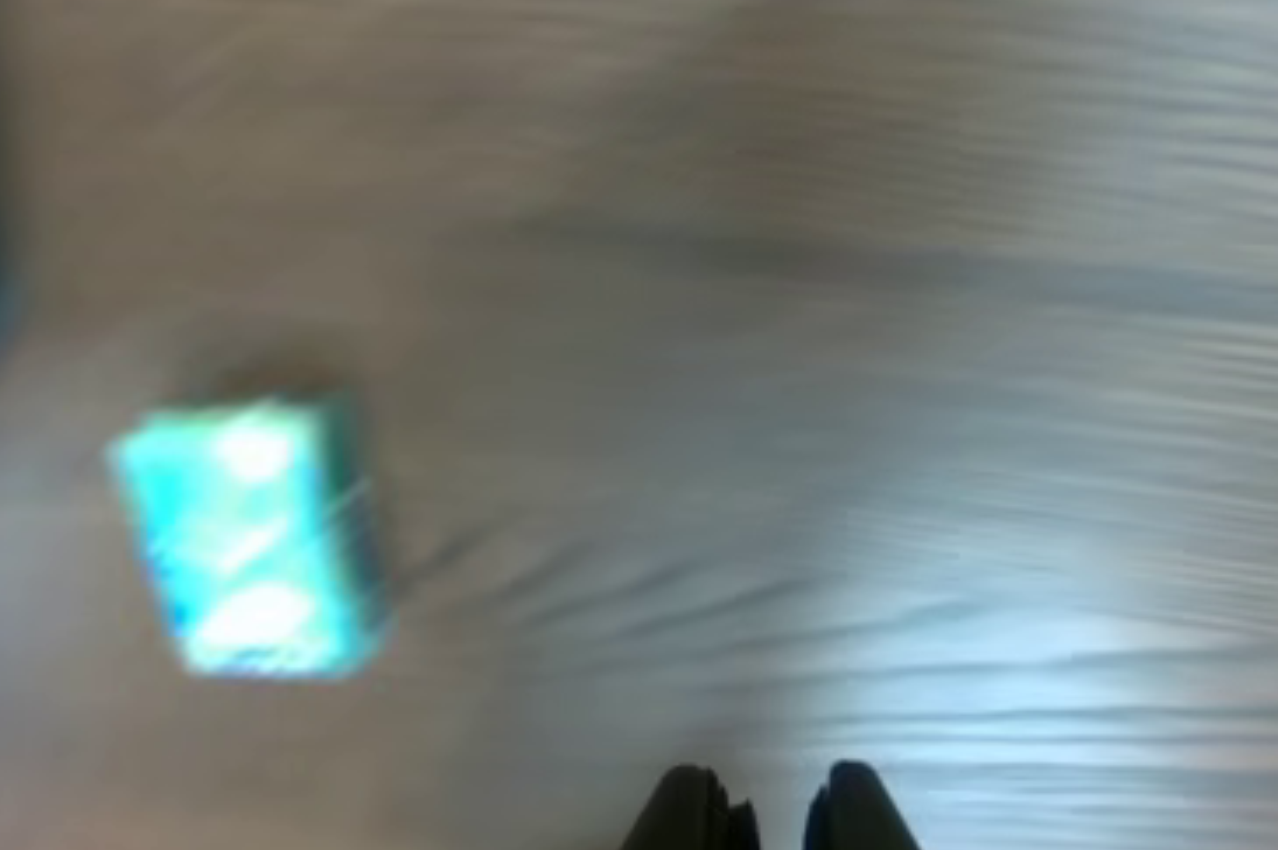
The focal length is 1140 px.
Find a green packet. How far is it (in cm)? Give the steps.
Location: (239, 480)
Edges: (144, 558), (359, 529)
Apparent size = √((359 − 144)² + (558 − 529)²) = 217 px
Actual size ≈ 6.0 cm
Depth = focal length × actual size / apparent size = 1140 × 6.0 / 217 = 31.5 cm
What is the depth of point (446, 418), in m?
0.309
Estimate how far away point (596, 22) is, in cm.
26.0
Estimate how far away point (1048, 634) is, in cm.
29.9
